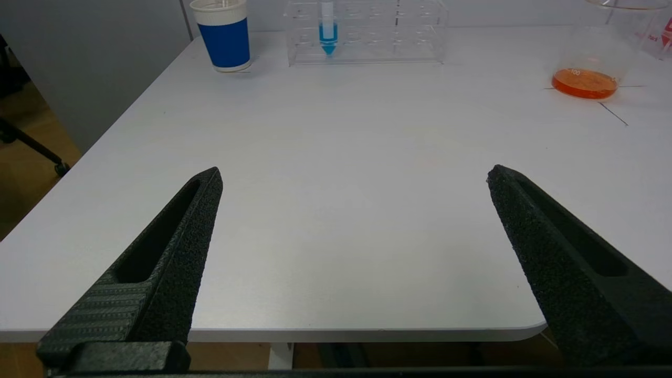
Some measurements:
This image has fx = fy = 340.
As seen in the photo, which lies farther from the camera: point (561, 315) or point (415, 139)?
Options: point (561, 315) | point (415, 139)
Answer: point (415, 139)
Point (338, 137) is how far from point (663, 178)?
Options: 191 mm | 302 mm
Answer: 302 mm
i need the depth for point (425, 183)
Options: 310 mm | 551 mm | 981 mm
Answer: 310 mm
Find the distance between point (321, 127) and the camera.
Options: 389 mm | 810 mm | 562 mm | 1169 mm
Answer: 389 mm
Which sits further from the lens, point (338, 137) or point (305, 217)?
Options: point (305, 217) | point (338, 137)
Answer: point (338, 137)
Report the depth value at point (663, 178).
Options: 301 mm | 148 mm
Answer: 301 mm
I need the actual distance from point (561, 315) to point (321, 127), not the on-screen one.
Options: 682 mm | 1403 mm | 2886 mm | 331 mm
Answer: 331 mm
